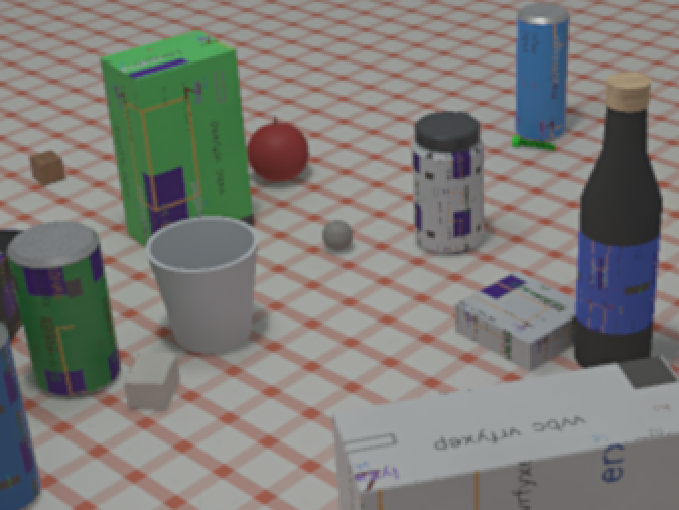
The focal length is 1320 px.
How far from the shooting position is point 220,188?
120.2 centimetres

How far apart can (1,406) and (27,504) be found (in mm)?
84

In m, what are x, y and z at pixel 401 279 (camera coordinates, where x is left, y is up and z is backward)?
(-0.054, -0.021, -1.146)

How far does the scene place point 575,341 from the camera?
1020 mm

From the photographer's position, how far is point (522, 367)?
3.343ft

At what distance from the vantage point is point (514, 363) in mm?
1026

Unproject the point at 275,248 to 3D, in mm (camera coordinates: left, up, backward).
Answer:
(58, 5, -1204)

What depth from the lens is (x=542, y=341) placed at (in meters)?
1.012

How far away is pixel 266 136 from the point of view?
1288mm

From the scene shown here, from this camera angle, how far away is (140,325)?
110.5 centimetres

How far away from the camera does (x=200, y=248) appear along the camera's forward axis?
109.2 centimetres

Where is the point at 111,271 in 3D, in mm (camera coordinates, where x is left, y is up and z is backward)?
(201, -14, -1186)

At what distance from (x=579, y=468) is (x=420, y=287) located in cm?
55.4

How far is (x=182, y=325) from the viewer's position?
41.42 inches
